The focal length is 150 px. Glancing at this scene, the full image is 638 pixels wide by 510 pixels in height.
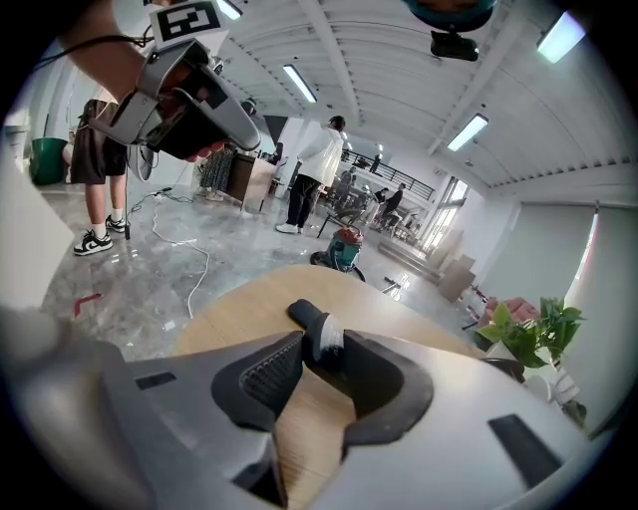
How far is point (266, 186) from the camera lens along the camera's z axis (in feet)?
6.956

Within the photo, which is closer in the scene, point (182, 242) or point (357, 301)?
point (357, 301)

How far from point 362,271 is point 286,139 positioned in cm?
485.8

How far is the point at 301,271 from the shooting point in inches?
13.60

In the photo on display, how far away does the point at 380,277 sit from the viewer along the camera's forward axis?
6.231 ft

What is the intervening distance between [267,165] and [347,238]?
1.607 meters

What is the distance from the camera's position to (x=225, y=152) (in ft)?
5.474

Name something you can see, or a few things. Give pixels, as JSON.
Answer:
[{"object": "remote control", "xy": [321, 332]}]

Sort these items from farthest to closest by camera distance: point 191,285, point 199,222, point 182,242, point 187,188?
point 187,188 > point 199,222 > point 182,242 > point 191,285

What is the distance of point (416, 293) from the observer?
6.437 feet

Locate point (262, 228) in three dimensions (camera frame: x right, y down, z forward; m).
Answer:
(-0.693, -0.338, 1.707)

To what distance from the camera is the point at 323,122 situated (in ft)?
11.055

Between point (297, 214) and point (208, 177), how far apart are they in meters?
1.432

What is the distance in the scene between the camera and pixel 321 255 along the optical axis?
161.0cm

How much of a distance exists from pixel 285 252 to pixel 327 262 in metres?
0.432

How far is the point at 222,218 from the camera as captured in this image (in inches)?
59.05

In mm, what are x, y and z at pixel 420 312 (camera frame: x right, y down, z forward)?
(1128, 630, 1481)
